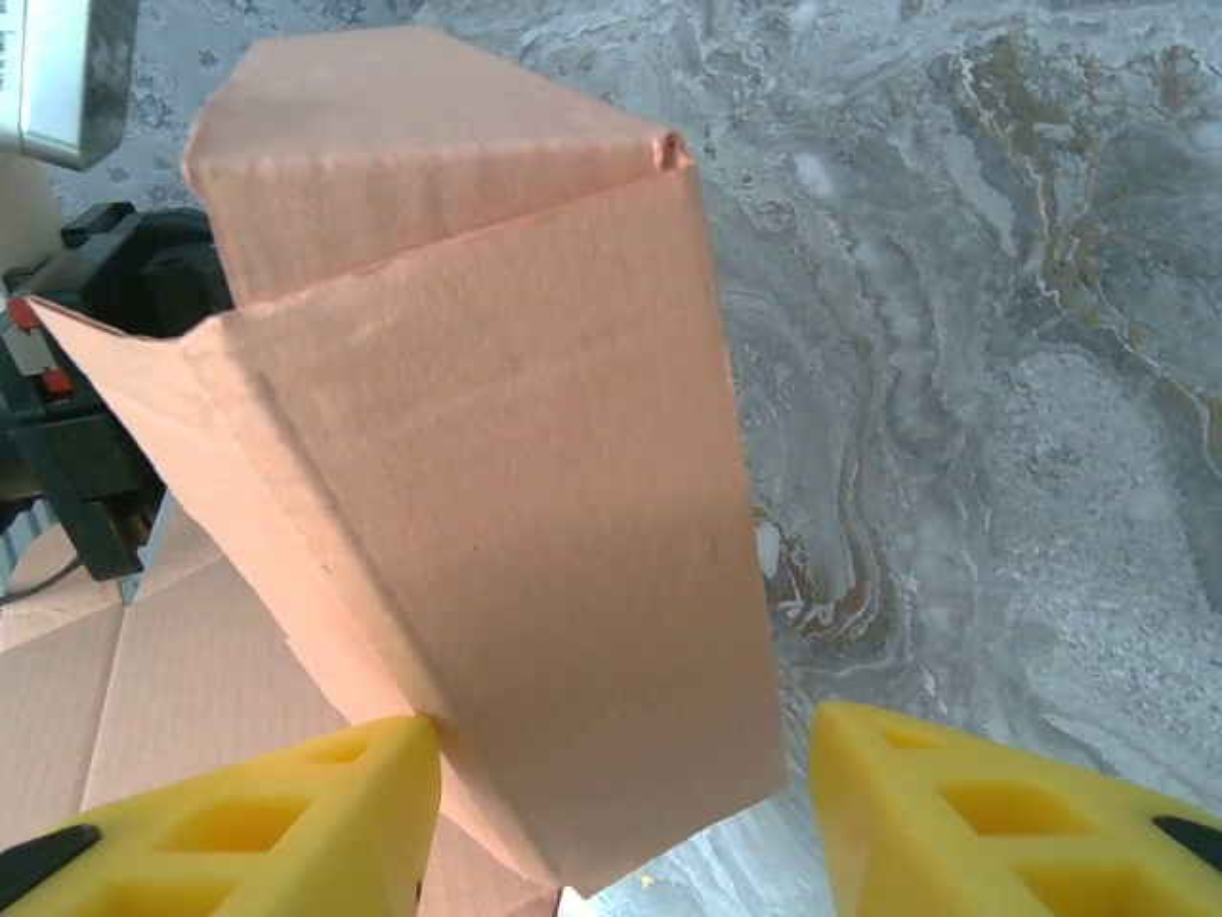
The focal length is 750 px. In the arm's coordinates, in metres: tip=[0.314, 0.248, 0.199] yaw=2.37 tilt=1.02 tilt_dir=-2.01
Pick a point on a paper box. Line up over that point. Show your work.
Paper box: pixel (451, 434)
Spot straight below the gripper: (637, 745)
Error right in the image ≈ 0.004 m
Error up in the image ≈ 0.022 m
Image right, in the arm's axes = (cos(yaw), sin(yaw)) = (cos(2.37), sin(2.37)) = (-0.717, 0.697)
Image up, in the arm's axes = (-sin(yaw), cos(yaw)) = (-0.697, -0.717)
Move = error right × image right + error up × image up = 0.004 × (-0.717, 0.697) + 0.022 × (-0.697, -0.717) = (-0.018, -0.013) m
Goal = tip + move = (0.314, 0.248) + (-0.018, -0.013) = (0.296, 0.235) m
Length of the move = √((-0.018)² + (-0.013)²) = 0.022 m
Lined up already (within 0.02 m)? 0.022 ≥ 0.02, so no
